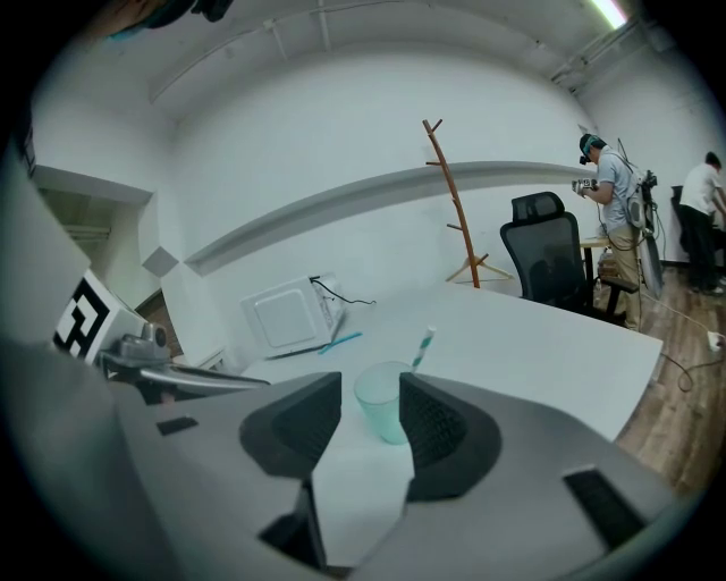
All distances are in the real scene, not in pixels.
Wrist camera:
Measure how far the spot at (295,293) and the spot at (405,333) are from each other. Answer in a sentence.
Measured in 3D, the distance from the spot at (295,293) to the spot at (405,333) is 37.0 cm.
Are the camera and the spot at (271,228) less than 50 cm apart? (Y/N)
N.
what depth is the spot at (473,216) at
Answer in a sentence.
The camera is separated from the spot at (473,216) by 108.1 cm.
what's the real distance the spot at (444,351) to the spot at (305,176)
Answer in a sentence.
A string stretched from the spot at (444,351) to the spot at (305,176) would measure 111.7 cm.
